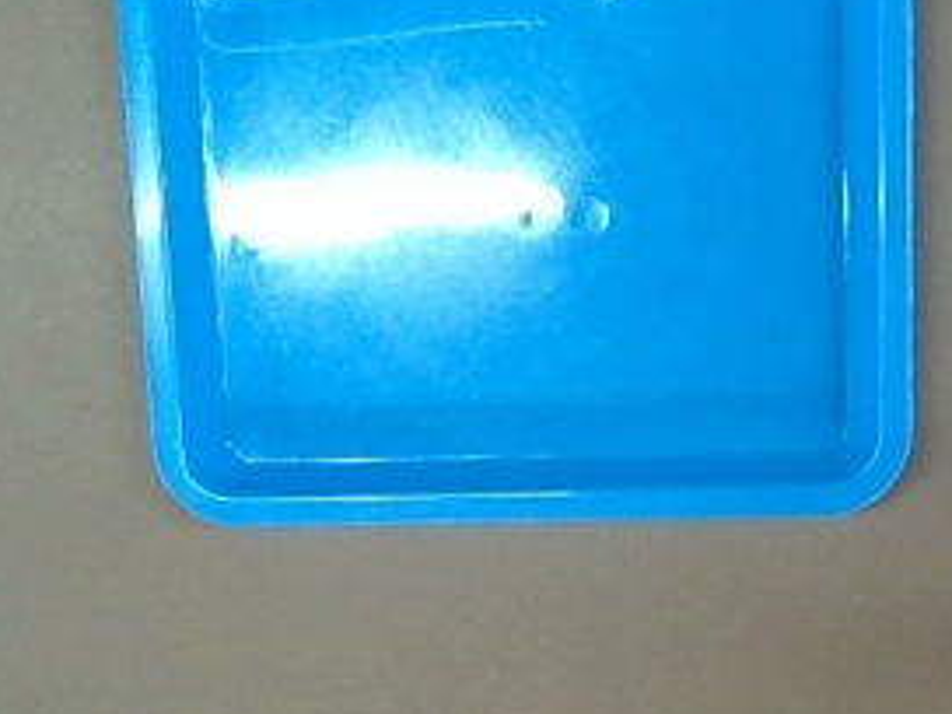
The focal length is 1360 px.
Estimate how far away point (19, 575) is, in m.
0.636
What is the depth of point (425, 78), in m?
0.594
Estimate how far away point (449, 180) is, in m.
0.601
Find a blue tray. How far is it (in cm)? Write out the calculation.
Pixel: (523, 183)
Edge pixels: (139, 213), (912, 192)
Size in pixels = √((912 - 139)² + (213 - 192)²) = 773 px
Actual size ≈ 33.1 cm
Distance from the camera = focal length × actual size / size in pixels = 1360 × 33.1 / 773 = 58.2 cm
